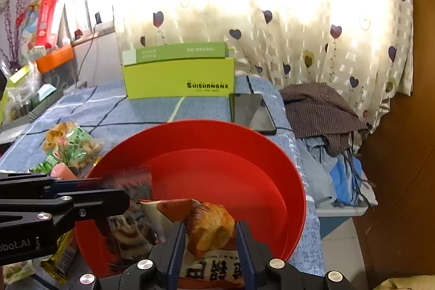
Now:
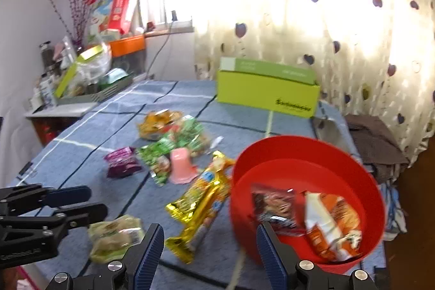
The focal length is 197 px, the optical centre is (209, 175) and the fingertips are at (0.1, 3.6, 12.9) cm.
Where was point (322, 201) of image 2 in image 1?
[163, 210]
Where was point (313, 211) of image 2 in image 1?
[160, 224]
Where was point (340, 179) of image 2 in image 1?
[251, 164]
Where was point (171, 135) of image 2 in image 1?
[57, 150]
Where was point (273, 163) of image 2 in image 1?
[160, 159]
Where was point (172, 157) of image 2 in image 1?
[52, 174]
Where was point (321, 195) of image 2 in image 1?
[162, 202]
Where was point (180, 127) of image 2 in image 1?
[67, 139]
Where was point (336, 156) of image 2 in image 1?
[241, 136]
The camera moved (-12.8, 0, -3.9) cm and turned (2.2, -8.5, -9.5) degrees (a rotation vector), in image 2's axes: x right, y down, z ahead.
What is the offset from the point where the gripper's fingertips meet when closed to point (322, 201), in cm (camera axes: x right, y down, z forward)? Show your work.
Same point in image 1: (163, 210)
Lens distortion: too large to triangulate
Depth by eye ≈ 17.5 cm
Right of the camera ≈ 11.5 cm
Down from the camera ≈ 2.6 cm
Offset = (right, down, depth) - fingertips = (11.5, 2.6, 17.5) - (0.1, 3.6, 12.9) = (11.4, -1.0, 4.6) cm
Is that point where the fingertips would close? no
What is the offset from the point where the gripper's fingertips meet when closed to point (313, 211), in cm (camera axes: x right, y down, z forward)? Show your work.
Same point in image 1: (160, 224)
Lens distortion: too large to triangulate
Depth by eye ≈ 18.0 cm
Right of the camera ≈ 10.8 cm
Down from the camera ≈ 3.7 cm
Offset = (right, down, depth) - fingertips = (10.8, 3.7, 18.0) - (0.1, 3.6, 12.9) = (10.7, 0.1, 5.1) cm
Is that point where the fingertips would close? no
